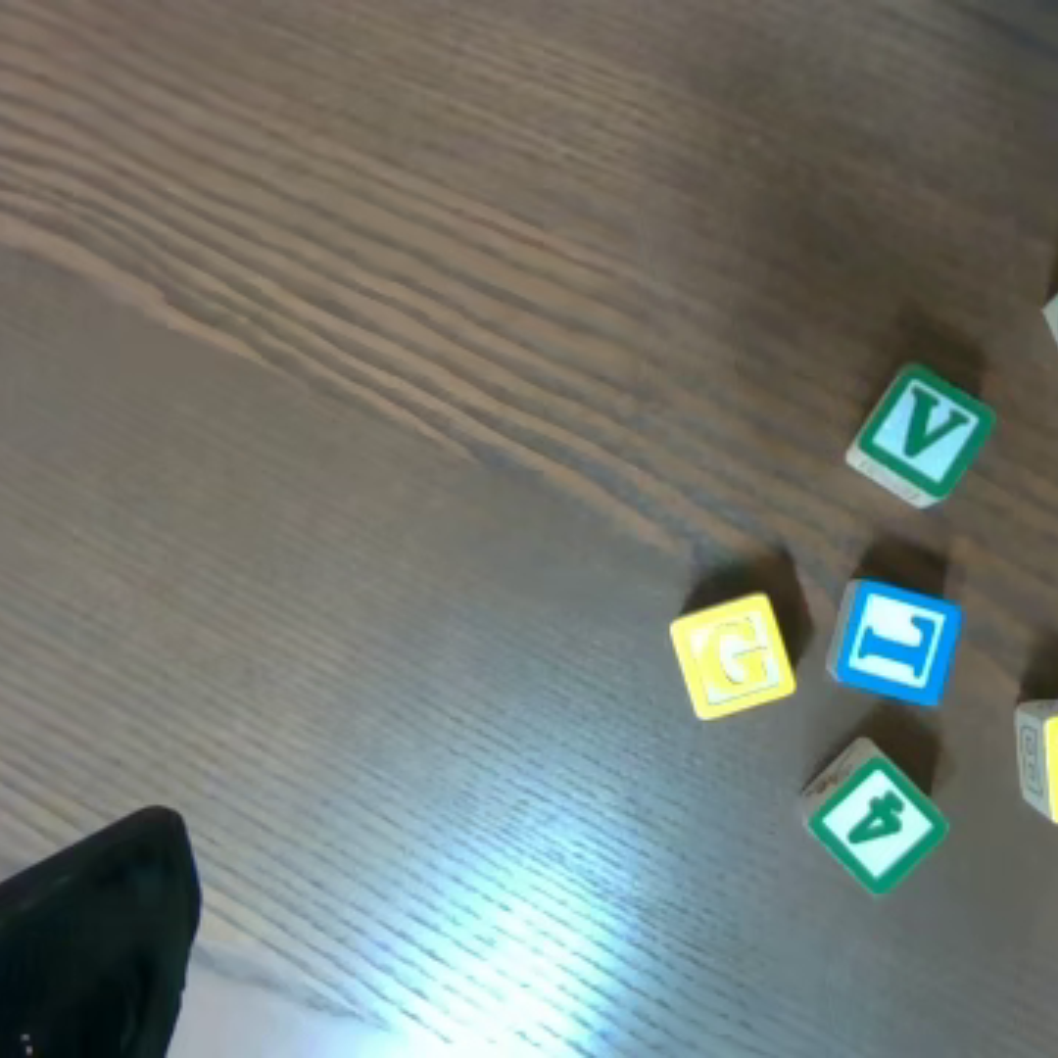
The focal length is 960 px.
[request] With a horizontal ruler's zero at the left edge of the photo, which has the smaller reading, the blue block seen at (894, 636) or the yellow block seen at (727, 636)?
[reply] the yellow block
[request] In a mirrored, selfie-style preview of this shot, which way from the blue block seen at (894, 636) is the yellow block seen at (727, 636): left or right?
[reply] right
